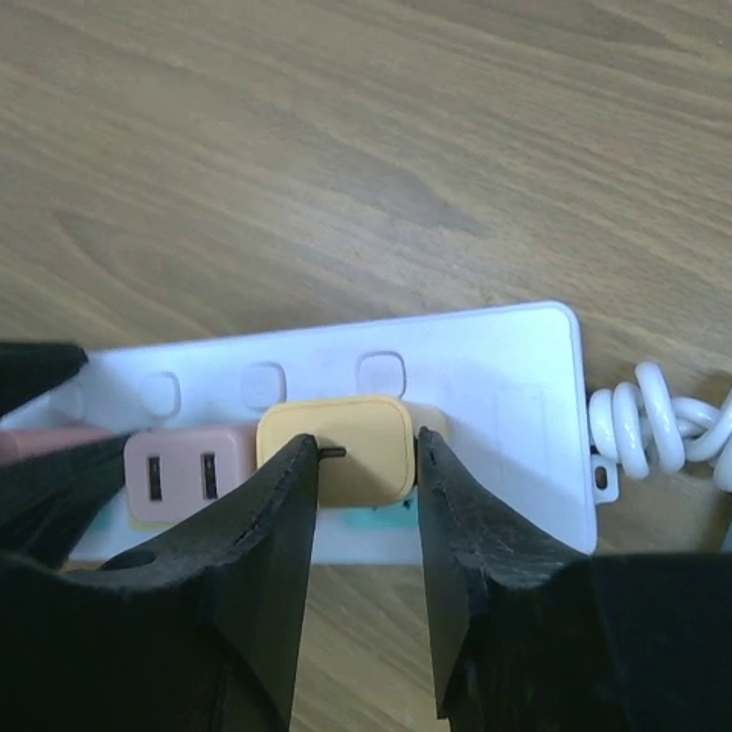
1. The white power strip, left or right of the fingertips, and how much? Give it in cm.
Right: 3.9cm
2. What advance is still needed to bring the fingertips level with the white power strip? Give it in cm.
3.5cm
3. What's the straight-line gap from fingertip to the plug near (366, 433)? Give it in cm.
0.4cm
